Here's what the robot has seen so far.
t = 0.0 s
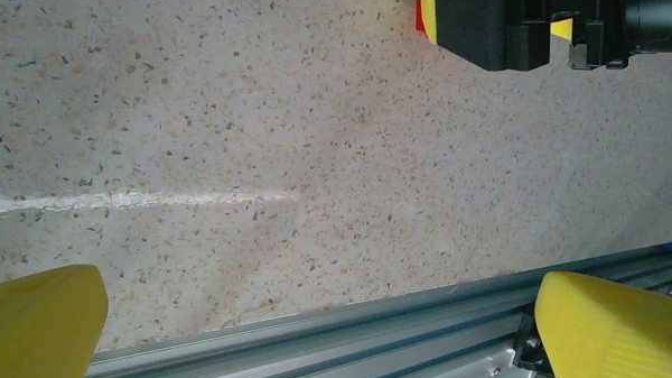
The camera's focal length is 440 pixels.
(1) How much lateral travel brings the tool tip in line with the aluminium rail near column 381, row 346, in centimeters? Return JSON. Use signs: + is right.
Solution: {"right_cm": 4.7}
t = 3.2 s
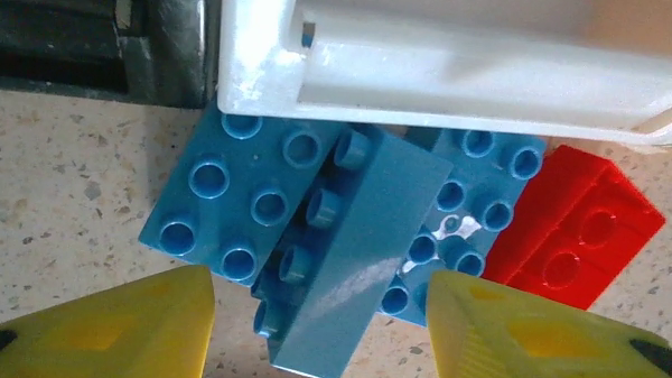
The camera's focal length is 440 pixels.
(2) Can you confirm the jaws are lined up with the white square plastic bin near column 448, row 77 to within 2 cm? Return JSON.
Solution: {"answer": false}
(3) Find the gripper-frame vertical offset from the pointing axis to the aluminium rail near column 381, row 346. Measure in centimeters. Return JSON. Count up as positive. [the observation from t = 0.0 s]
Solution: {"up_cm": -22.1}
